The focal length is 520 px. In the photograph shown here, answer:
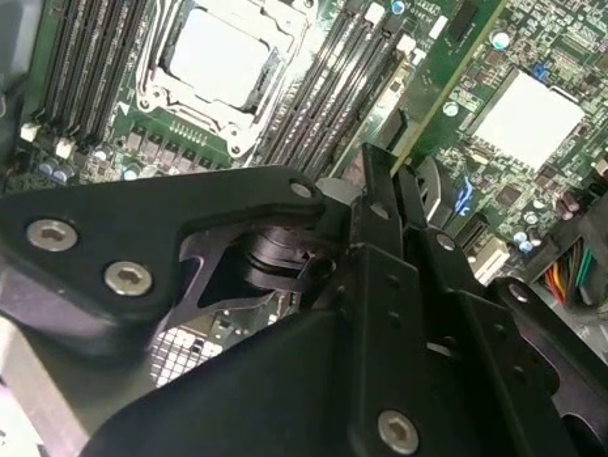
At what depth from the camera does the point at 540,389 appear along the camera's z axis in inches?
3.20

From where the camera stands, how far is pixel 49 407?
6.9 cm

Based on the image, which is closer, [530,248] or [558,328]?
[558,328]

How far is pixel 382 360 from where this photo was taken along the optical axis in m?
0.073

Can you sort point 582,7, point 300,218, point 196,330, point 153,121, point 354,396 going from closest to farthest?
1. point 354,396
2. point 300,218
3. point 582,7
4. point 153,121
5. point 196,330

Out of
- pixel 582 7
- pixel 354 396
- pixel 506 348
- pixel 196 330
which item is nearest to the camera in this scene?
pixel 354 396

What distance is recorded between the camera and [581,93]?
25.8cm

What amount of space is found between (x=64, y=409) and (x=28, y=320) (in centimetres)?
1.3

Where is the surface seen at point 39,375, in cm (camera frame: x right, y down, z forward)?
(-3.4, 1.9, 6.9)

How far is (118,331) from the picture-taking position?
0.069 metres

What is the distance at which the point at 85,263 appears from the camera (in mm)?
73

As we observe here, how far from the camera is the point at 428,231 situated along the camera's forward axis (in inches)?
4.98

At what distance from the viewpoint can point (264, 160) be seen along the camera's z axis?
305 millimetres

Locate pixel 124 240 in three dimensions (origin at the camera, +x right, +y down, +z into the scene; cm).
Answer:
(-2.6, 0.2, 7.9)

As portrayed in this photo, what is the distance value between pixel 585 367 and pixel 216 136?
9.53 inches

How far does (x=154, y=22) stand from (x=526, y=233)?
24.3cm

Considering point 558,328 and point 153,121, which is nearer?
point 558,328

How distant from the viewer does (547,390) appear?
8.2 centimetres

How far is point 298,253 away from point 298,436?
2.03 inches

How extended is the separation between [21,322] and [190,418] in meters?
0.027

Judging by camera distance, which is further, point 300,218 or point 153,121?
point 153,121

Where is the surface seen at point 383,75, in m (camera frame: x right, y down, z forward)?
(0.042, -0.081, 0.269)

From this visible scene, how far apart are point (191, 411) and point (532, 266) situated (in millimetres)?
291
